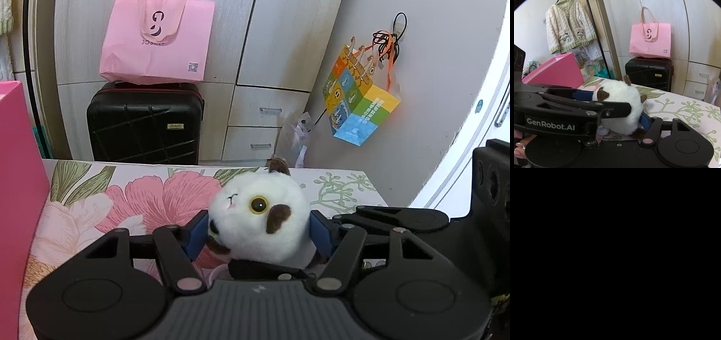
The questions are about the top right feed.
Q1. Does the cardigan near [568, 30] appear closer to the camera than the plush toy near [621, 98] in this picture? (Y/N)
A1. N

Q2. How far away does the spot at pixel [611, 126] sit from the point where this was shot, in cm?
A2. Its depth is about 12.9 centimetres.

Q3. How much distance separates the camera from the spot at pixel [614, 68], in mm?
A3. 1240 millimetres.

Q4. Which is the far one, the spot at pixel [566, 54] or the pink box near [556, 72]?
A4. The spot at pixel [566, 54] is farther.

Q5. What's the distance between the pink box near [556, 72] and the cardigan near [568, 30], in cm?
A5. That's roughly 85.4 centimetres.

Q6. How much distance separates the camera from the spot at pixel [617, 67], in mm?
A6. Approximately 1243 millimetres.

